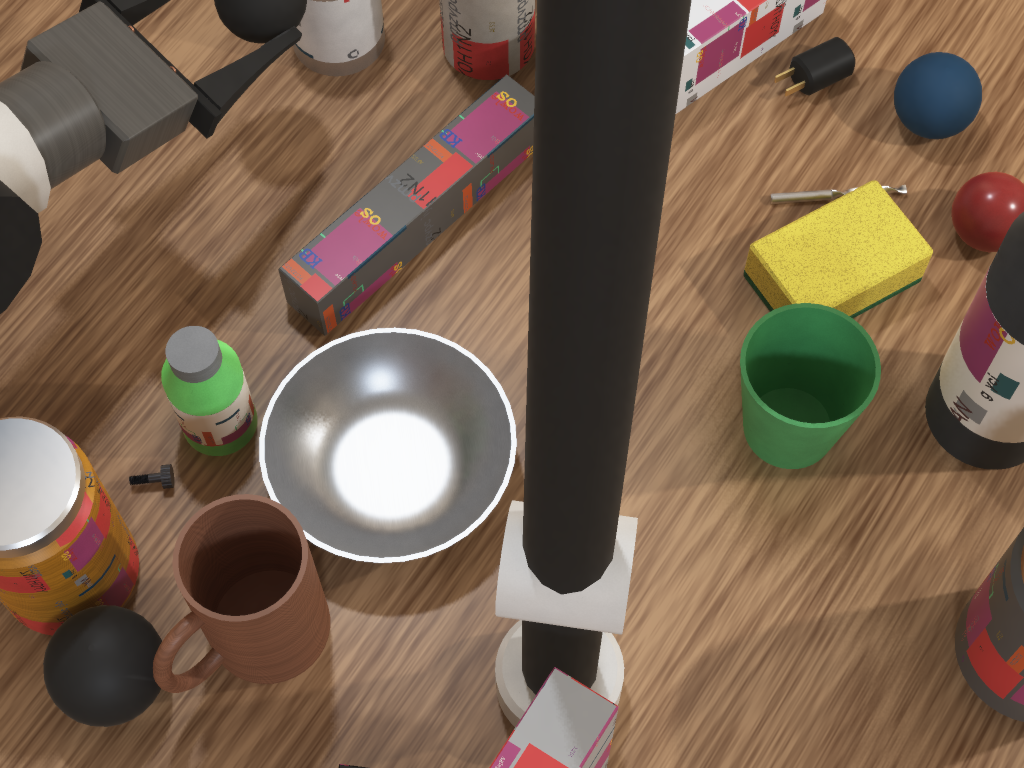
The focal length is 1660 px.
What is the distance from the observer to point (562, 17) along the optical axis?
0.438 meters

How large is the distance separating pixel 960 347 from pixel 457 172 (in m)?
0.330

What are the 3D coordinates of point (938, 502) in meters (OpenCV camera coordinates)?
(0.257, 0.071, 1.002)

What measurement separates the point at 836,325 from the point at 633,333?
1.390ft

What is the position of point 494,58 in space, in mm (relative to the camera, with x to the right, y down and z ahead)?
(-12, -218, 1113)

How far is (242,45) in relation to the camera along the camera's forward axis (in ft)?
3.790

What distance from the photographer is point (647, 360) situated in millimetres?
1045

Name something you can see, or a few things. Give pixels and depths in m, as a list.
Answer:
- ball (987, 209): 1.039 m
- cup (804, 382): 1.024 m

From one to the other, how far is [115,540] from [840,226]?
48.0cm

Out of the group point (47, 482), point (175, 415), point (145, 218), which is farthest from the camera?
point (145, 218)

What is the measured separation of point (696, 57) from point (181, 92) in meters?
0.342

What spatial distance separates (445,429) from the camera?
1020mm

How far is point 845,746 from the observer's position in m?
0.937

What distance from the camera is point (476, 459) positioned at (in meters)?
1.003

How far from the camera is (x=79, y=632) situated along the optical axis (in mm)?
902

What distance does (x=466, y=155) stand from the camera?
106.2 centimetres

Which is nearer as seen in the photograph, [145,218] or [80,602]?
[80,602]

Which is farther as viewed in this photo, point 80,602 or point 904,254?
point 904,254
